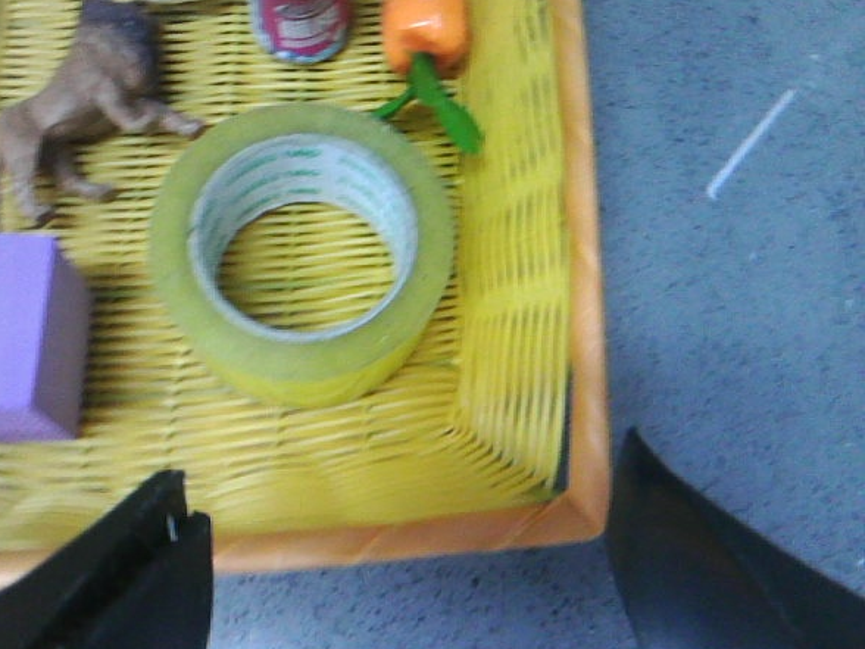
1. Gust hitting the tape on its centre-facing side: would it move left or right in the photo?
left
2. Suppose the tape and the purple block at (6, 305) trade spots. Would the tape then be the one farther left in the image?
yes
3. In an image editor, if I drag the purple block at (6, 305) horizontally until it overlaps the gripper, which direction, left or right, do I drag?
right
